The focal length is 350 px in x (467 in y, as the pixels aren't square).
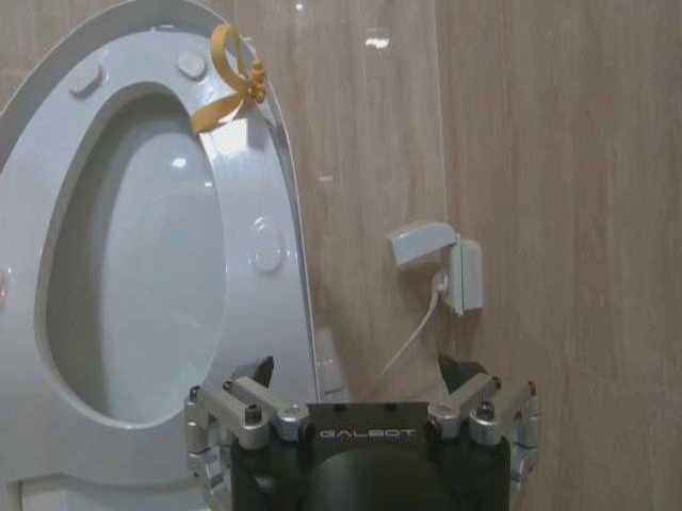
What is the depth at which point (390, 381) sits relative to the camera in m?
0.633

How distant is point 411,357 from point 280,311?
0.353m

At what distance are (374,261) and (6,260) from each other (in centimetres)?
50.0

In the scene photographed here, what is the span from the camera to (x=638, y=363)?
298mm

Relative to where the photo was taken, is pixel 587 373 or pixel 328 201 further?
pixel 328 201

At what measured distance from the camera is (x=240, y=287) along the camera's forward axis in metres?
0.357

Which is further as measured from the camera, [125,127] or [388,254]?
[388,254]

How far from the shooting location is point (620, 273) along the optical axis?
30.9cm

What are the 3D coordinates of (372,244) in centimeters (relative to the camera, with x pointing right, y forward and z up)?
(5.0, 64.0, 2.6)

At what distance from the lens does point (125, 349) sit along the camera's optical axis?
1.375 feet

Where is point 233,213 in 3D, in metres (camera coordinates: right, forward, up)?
(-0.122, 0.376, 0.041)

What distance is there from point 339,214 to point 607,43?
42.3 cm

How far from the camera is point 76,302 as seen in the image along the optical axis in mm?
396

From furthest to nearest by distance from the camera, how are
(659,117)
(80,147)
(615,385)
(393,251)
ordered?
1. (393,251)
2. (80,147)
3. (615,385)
4. (659,117)

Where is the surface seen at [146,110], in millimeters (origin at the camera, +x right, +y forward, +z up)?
(-258, 441, 149)

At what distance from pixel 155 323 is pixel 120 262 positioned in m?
0.073

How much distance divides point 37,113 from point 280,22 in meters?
0.394

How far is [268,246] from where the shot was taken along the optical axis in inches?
14.35

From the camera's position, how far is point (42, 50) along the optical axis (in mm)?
609

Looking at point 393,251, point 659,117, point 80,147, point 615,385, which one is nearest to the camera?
point 659,117

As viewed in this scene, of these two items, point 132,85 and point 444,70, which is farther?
point 444,70

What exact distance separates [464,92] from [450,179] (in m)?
0.118

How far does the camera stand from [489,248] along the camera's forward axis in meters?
0.556
